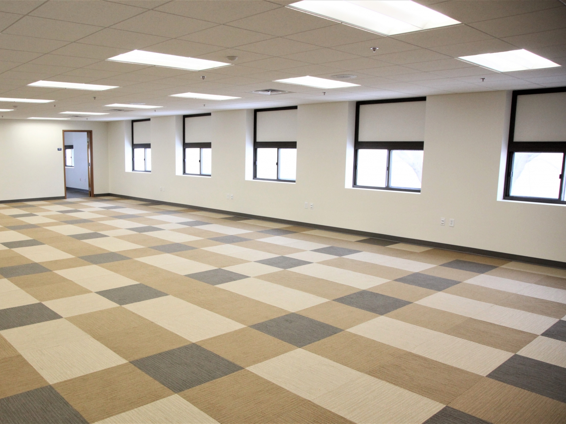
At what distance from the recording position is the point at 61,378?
3393 mm

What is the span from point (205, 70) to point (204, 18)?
7.96 feet

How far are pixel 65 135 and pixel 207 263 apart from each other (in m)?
16.2

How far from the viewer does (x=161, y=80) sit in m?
6.94

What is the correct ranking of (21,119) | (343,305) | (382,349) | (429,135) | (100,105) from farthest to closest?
(21,119), (100,105), (429,135), (343,305), (382,349)

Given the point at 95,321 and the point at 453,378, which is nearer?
the point at 453,378

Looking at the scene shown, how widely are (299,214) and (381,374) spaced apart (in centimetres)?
716

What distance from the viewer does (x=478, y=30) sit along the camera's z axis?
392 centimetres

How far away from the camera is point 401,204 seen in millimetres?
8744

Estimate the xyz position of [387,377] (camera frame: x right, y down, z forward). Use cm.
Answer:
(83, 132, 351)

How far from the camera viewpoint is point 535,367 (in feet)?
12.2

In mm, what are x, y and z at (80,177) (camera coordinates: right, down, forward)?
(-8704, -1496, 18867)

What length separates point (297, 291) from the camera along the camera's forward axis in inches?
221

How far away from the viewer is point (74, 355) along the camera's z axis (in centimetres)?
378

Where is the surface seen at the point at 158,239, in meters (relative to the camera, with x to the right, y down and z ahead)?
(-2.51, 0.55, 8.82)

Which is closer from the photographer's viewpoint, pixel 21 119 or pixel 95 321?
pixel 95 321

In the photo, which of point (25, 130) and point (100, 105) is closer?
point (100, 105)

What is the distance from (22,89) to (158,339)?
6133 mm

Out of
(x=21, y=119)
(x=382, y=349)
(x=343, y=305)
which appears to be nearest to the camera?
(x=382, y=349)

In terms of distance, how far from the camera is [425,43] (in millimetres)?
4372

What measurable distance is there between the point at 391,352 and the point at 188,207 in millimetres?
10609

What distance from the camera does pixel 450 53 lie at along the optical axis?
4.76 meters

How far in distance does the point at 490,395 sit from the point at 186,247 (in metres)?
5.89
